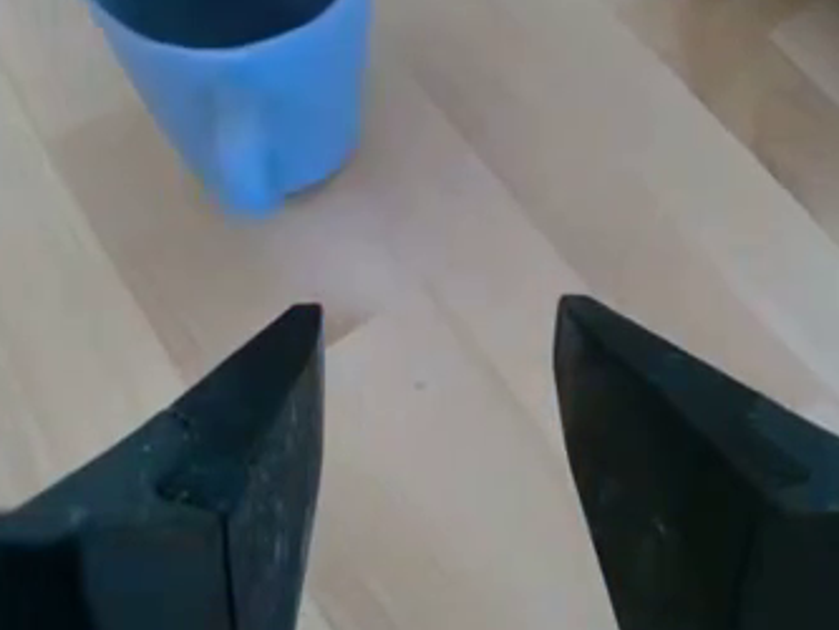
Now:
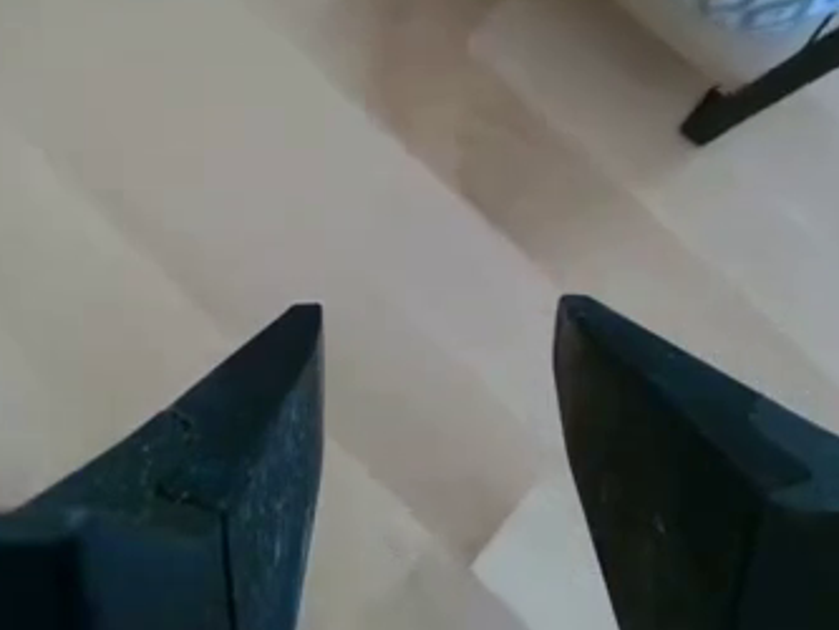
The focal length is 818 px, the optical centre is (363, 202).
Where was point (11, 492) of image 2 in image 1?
[345, 314]
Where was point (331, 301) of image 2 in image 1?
[629, 221]
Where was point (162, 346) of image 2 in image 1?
[481, 228]
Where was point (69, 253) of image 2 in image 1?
[414, 143]
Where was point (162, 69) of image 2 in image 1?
[505, 19]
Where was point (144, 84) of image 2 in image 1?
[489, 28]
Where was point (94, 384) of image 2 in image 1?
[422, 246]
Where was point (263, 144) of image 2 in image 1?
[582, 88]
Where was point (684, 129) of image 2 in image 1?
out of view
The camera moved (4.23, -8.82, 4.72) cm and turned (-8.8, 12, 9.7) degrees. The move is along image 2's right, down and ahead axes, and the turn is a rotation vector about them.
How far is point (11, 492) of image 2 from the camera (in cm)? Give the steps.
Same point in image 1: (345, 314)
Lens distortion: small
With the camera's turn undone = (345, 314) rotated by (8.8, -12, -9.7) degrees = (181, 205)
Disparity in y = 205 - 492 = -287 px
Pixels from centre = 205 - 202 = 3 px
Depth = (focal length * move down - pixels from centre * move ahead) / disparity = (818 * (-8.82) - 3 * 4.72) / (-287) = (-7214.76 - 14.16) / (-287) = -7228.92 / (-287) = 25.2 cm
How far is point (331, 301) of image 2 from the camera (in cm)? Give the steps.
Same point in image 1: (629, 221)
Lens distortion: small
With the camera's turn undone = (629, 221) rotated by (8.8, -12, -9.7) degrees = (441, 67)
Disparity in y = 67 - 301 = -234 px
Pixels from centre = 67 - 202 = -135 px
Depth = (focal length * move down - pixels from centre * move ahead) / disparity = (818 * (-8.82) - (-135) * 4.72) / (-234) = (-7214.76 - (-637.2)) / (-234) = -6577.56 / (-234) = 28.1 cm
